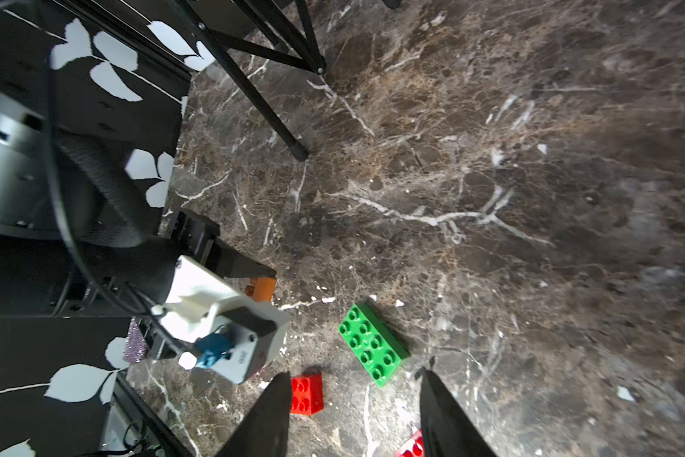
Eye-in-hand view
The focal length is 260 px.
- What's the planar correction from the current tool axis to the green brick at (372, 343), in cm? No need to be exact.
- right: 2 cm, down: 9 cm
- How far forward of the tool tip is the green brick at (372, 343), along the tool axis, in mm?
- 103 mm
